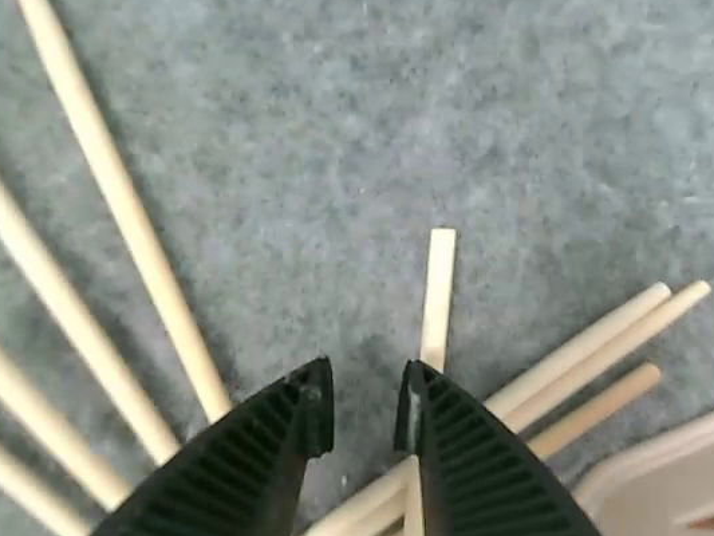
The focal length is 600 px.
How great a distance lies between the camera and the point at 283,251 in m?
0.14

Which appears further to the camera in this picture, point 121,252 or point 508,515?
point 121,252

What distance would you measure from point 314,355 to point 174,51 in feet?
0.23

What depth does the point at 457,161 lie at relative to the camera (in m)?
0.14

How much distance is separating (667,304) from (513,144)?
57 mm

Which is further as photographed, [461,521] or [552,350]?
[552,350]

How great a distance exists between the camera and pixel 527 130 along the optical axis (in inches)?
5.47

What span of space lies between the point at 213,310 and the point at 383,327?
0.04 meters

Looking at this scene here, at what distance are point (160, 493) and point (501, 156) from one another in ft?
0.33

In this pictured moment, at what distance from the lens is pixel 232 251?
13.4cm

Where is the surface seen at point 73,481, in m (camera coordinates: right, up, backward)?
(-0.063, -0.048, -0.137)

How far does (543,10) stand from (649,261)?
0.07m

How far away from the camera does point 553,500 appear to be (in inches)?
3.51

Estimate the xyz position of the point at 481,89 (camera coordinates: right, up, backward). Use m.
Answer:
(0.028, 0.040, -0.136)

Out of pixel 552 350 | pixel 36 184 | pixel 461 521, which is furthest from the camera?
pixel 552 350

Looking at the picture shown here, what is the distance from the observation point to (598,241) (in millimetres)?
146

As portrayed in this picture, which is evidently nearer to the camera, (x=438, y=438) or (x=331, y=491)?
(x=438, y=438)

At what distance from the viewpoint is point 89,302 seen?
0.13m

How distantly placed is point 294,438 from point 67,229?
65 millimetres

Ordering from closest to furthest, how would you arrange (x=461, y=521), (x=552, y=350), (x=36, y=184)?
1. (x=461, y=521)
2. (x=36, y=184)
3. (x=552, y=350)

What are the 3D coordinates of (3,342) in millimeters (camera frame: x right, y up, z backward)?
(-74, -16, -130)

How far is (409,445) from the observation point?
0.371 ft

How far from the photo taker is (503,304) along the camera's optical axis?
145mm
